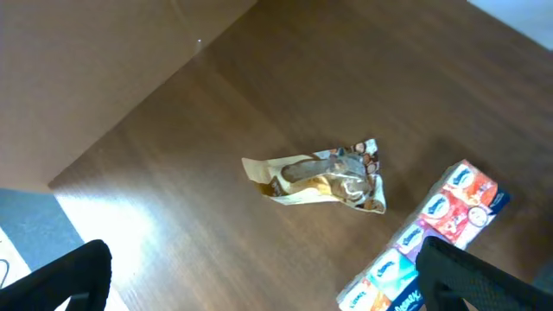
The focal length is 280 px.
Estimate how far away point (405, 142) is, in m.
0.463
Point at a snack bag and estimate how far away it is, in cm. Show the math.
Location: (333, 175)
Edges: (262, 193), (379, 175)
Size in the image = √((379 - 262)² + (193 - 175)²) = 118 px
True size ≈ 17.6 cm
Depth = focal length · true size / size in the image = 280 · 17.6 / 118 = 41.8 cm
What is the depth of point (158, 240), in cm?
46.9
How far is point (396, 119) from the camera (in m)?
0.475
